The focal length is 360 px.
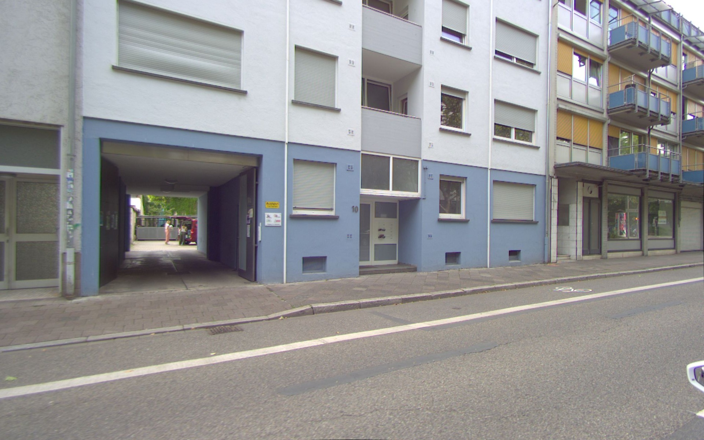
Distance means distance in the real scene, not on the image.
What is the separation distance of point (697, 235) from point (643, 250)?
7.38 m

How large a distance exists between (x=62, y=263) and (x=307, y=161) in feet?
17.8

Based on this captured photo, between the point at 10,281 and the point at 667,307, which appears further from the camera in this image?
the point at 10,281

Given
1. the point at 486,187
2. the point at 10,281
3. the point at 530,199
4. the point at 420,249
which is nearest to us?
the point at 10,281

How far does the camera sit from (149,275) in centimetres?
931

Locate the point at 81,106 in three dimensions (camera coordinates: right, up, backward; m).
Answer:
(-5.26, 2.15, -6.94)

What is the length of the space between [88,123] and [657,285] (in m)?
13.6

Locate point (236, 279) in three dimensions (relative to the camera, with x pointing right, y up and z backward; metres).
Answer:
(-2.91, -1.34, -8.90)

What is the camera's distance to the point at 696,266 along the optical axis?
14.0 m

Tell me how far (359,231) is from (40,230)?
7794mm

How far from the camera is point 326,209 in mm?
9691

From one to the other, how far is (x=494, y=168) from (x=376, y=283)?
690 centimetres

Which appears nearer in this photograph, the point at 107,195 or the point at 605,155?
the point at 107,195

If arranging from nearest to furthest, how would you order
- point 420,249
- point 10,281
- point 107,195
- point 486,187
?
point 10,281, point 107,195, point 420,249, point 486,187

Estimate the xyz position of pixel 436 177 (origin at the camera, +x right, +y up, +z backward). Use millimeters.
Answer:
(2593, 1383, -11447)

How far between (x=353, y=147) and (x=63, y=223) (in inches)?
258

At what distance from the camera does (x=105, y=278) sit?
8.57 metres

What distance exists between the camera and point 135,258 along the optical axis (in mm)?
13391

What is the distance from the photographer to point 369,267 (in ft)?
34.2

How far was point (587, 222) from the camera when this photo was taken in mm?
16033

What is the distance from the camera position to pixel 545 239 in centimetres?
1437

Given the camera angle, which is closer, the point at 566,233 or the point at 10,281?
the point at 10,281

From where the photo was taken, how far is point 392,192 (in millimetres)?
10759
